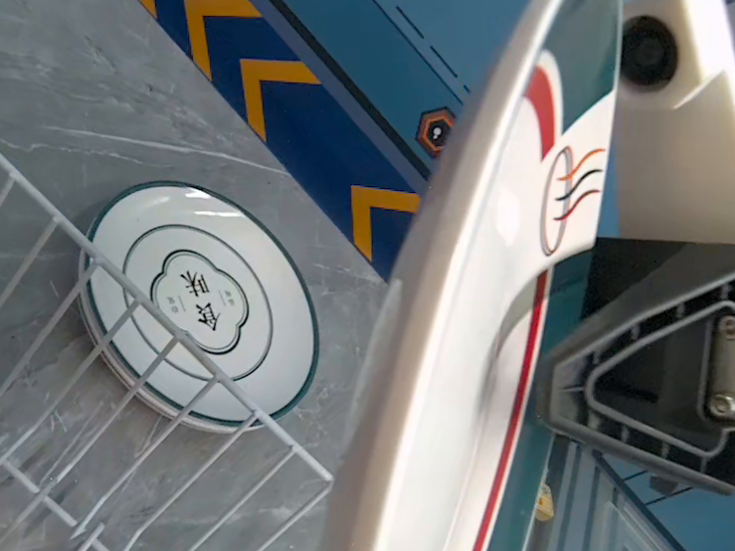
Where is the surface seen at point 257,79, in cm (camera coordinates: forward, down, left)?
(68.6, -18.6, 11.6)

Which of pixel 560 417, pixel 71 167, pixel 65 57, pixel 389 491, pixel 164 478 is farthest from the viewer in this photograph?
pixel 65 57

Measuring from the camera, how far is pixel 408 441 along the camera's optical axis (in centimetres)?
7.5

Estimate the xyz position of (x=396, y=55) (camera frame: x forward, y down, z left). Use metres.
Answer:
(0.629, -0.187, -0.022)

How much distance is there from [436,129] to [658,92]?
1.441 feet

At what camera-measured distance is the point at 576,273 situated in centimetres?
20.0

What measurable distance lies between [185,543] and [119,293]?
0.492 feet

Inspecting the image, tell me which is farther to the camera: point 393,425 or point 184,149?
point 184,149

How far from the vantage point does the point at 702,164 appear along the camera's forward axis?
0.212 metres

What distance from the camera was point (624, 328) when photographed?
18.2 cm

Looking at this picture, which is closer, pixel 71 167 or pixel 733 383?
pixel 733 383

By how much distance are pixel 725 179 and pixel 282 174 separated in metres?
0.461

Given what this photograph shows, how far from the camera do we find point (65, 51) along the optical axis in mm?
523

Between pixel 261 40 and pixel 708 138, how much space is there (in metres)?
0.535

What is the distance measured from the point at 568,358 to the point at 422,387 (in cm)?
10.9

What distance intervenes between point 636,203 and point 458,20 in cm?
41.6

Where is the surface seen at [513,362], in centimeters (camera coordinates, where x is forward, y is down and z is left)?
(16.9, 2.1, -3.5)

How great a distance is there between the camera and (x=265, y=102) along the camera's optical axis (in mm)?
693

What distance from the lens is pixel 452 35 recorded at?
606 mm

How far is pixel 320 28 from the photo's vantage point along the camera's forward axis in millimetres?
643

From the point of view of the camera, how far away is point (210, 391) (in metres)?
0.415

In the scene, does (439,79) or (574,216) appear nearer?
(574,216)

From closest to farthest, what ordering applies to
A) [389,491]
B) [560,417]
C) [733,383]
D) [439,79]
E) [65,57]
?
[389,491], [560,417], [733,383], [65,57], [439,79]
